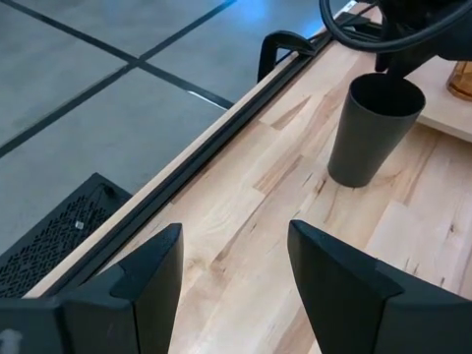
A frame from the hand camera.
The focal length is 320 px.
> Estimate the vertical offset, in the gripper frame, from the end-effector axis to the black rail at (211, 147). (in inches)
down 2.3 inches
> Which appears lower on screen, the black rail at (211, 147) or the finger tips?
the finger tips
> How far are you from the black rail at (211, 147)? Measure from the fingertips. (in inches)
around 14.1 inches
